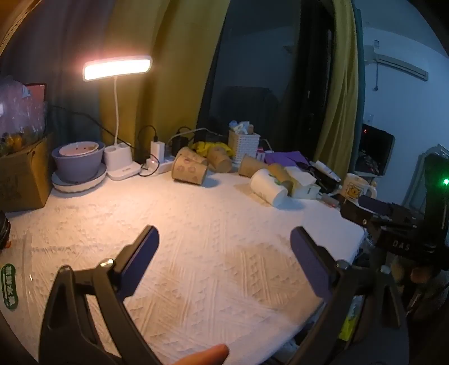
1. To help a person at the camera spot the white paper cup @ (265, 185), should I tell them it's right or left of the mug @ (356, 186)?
left
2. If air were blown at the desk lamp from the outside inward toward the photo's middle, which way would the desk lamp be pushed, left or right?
right
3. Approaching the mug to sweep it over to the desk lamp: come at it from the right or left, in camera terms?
right
